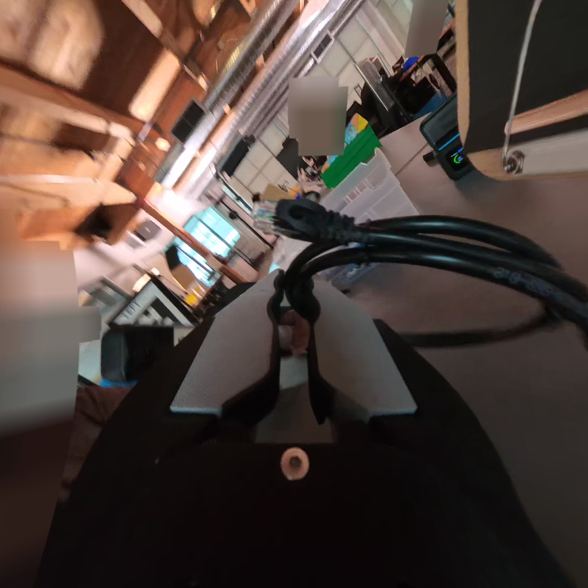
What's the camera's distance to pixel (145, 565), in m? 0.038 metres
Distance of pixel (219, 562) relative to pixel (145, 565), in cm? 1.1 centimetres
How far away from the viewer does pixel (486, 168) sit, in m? 0.173 metres
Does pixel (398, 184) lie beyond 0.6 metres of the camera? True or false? false
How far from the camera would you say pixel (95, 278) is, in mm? 4387 millimetres
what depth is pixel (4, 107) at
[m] 2.380 metres
